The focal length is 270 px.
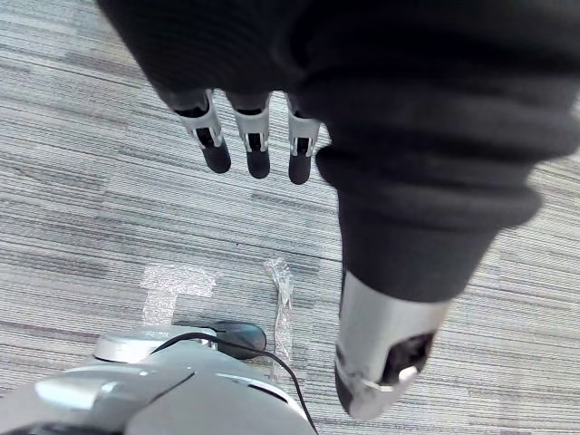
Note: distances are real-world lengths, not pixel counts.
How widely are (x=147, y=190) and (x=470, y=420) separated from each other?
0.869 m

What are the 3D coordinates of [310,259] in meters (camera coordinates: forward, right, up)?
(0.599, 0.033, -0.076)

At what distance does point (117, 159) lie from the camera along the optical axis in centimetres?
57.6

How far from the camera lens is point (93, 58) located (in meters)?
0.604

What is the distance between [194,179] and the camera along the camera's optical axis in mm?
594

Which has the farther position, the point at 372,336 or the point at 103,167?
the point at 103,167

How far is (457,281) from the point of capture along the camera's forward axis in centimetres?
6.8

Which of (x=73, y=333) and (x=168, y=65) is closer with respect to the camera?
(x=168, y=65)

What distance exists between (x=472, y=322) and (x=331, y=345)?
1.139 feet

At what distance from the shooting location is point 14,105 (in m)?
0.561

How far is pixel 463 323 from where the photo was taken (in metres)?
0.633

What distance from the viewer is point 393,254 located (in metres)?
0.063

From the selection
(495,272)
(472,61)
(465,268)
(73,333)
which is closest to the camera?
(472,61)

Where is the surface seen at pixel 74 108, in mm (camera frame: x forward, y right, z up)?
(580, -469, 248)

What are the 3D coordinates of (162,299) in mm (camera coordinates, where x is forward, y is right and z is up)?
(544, -264, -148)

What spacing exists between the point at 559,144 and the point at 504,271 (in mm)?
785

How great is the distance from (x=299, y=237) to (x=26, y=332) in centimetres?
54.7

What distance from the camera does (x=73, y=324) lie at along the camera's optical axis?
51.7 cm

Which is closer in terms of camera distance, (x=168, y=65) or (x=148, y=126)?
(x=168, y=65)

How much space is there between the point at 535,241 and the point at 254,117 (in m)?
0.850

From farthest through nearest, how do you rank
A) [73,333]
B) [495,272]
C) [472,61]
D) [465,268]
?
[495,272]
[73,333]
[465,268]
[472,61]

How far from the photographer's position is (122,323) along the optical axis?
0.529m

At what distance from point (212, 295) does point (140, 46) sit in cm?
54.4
